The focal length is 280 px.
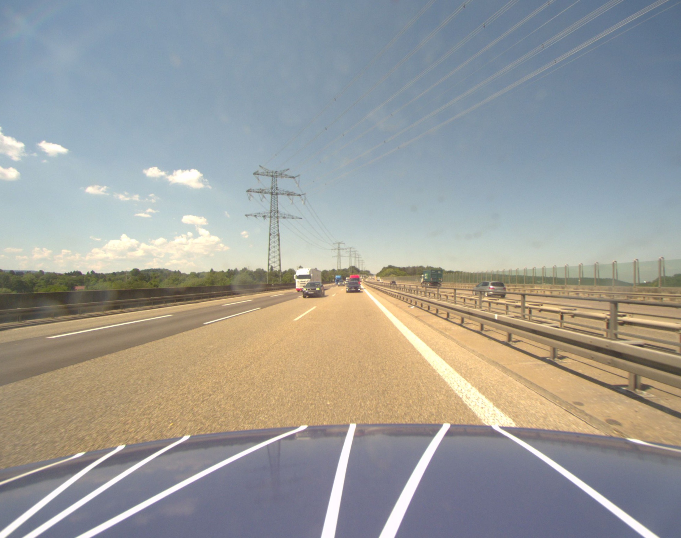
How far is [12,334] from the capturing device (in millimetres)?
11330

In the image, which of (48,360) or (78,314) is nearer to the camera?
(48,360)

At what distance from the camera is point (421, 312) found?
12.7 metres

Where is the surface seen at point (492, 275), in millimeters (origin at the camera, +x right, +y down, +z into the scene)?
(27848, 1327, 49358)

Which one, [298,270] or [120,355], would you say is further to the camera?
[298,270]

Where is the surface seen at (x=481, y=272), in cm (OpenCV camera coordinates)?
(2790, 68, 5335)

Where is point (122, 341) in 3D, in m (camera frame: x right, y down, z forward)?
(-6.89, 2.31, 8.99)

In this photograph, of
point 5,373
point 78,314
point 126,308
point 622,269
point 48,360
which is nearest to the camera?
point 5,373

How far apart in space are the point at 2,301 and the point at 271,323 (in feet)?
40.5

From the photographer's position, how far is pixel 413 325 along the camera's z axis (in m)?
9.99

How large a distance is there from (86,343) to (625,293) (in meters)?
37.2

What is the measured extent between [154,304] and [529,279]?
45.1m

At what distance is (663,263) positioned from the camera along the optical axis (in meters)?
21.4

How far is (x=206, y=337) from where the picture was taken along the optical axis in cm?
923

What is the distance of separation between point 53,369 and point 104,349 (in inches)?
75.3

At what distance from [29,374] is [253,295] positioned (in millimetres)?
30303

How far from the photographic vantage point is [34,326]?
1268 cm

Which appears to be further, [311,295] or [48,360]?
[311,295]

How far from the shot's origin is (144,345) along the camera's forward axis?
825 centimetres

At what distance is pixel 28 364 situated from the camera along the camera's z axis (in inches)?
260

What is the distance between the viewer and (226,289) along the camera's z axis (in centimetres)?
3442

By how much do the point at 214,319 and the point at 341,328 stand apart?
7.08m

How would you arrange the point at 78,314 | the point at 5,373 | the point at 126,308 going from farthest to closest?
the point at 126,308 → the point at 78,314 → the point at 5,373
